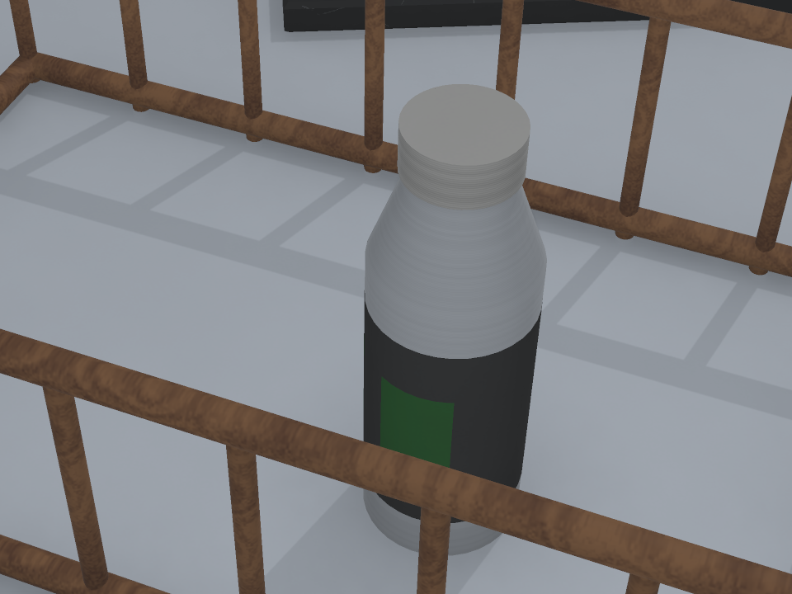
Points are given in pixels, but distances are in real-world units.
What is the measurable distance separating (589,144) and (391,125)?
0.07m

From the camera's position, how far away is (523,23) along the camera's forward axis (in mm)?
607

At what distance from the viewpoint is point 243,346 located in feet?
1.57

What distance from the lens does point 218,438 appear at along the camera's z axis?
1.086 ft

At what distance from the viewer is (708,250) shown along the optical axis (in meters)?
0.51

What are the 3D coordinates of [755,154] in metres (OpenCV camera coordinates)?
(0.131, -0.052, 0.553)

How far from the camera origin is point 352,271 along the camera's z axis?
0.51m

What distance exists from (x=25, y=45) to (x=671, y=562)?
0.35m

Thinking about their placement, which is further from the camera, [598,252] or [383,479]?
[598,252]

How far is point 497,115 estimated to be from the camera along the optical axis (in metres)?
0.35

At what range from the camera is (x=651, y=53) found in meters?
0.47

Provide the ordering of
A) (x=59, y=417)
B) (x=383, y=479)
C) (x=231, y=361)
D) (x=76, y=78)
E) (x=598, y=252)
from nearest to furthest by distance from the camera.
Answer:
(x=383, y=479) < (x=59, y=417) < (x=231, y=361) < (x=598, y=252) < (x=76, y=78)

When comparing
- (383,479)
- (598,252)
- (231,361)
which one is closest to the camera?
(383,479)

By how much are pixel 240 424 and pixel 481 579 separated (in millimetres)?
117

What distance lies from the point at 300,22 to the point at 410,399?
257 millimetres

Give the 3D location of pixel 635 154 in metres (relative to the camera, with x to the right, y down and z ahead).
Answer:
(0.078, -0.046, 0.493)

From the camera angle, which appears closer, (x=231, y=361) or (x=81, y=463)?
(x=81, y=463)

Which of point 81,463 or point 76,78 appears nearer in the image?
point 81,463

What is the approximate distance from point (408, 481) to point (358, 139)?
0.24m

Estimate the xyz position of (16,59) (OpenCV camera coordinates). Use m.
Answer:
(-0.142, -0.088, 0.567)

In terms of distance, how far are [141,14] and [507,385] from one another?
29.5 centimetres

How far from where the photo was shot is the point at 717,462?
0.45 metres

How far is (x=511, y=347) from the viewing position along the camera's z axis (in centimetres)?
37.1
